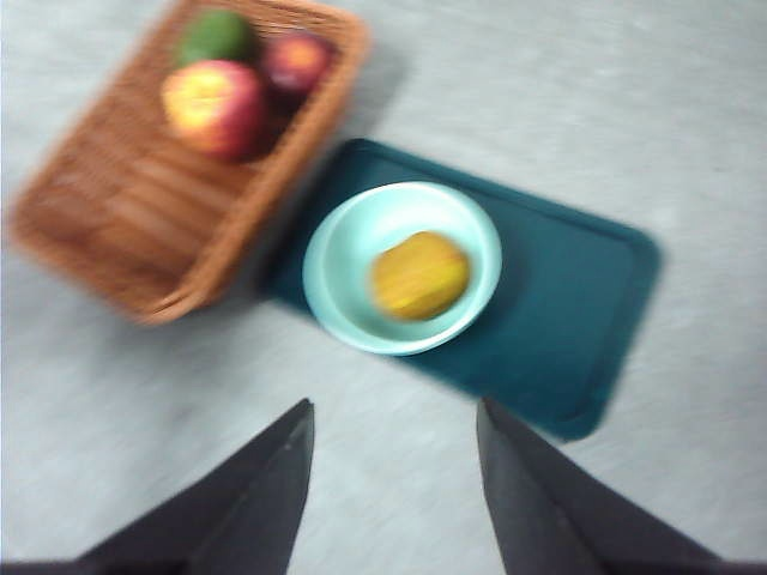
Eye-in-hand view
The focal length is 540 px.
Q: If a laser pointer's dot moved from the green fruit seen at 216,36 to the brown fruit seen at 420,276 on a screen displaying this picture, would it travel left or right?
A: right
Q: A horizontal scan of the image sees the brown fruit seen at 420,276 before the green fruit seen at 216,36. At which edge, left or right, does the scan finish?
A: left
